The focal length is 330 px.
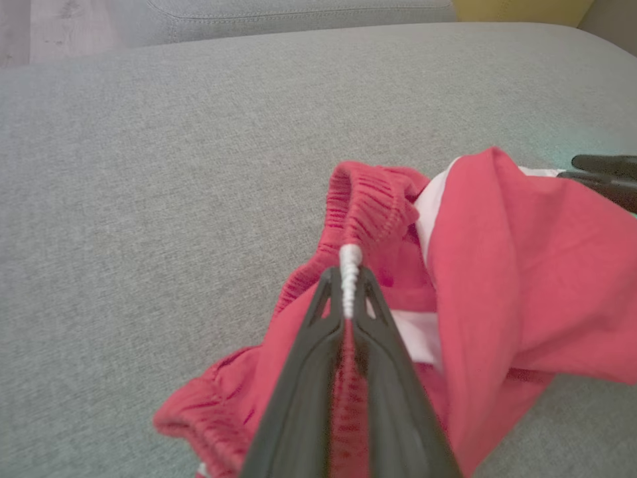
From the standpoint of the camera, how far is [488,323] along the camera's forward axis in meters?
0.104

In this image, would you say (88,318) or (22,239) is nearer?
(88,318)

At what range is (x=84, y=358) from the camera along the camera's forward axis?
14.1 cm

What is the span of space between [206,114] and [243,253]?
0.395 ft

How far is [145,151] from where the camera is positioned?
0.212m

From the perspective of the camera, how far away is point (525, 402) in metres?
0.135

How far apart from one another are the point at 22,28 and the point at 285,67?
4.133 ft

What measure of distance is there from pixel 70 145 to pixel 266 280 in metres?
0.157

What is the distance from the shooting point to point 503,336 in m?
0.103

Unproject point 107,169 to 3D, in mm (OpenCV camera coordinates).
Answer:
(-124, -41, 201)

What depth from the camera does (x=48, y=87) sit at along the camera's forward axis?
255 millimetres

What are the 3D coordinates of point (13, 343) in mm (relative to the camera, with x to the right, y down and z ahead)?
(-131, 45, 143)

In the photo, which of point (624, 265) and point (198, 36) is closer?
point (624, 265)

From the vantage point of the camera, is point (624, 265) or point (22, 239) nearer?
point (624, 265)

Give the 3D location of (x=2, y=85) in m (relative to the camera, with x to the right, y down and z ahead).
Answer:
(-0.239, -0.116, 0.257)

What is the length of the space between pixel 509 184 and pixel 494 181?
1.1cm

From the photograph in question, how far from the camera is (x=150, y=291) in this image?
160 mm

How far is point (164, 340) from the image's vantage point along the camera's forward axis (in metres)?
0.148

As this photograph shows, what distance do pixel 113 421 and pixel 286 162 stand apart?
16.0cm

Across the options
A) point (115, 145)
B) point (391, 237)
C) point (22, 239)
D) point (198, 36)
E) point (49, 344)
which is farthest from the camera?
point (198, 36)

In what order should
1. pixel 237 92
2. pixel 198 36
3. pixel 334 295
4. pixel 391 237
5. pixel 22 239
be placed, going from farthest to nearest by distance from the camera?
pixel 198 36
pixel 237 92
pixel 22 239
pixel 391 237
pixel 334 295

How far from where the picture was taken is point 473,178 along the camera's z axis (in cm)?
13.1

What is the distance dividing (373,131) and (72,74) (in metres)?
0.242
